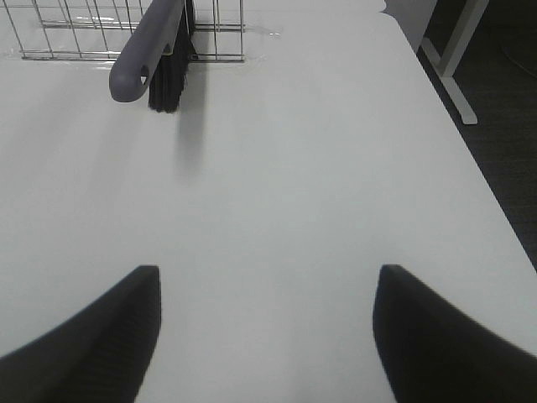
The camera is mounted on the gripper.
* **the brush at pixel (147, 50) target offset from the fingertips:** 90 mm left, 54 mm up and 248 mm forward.
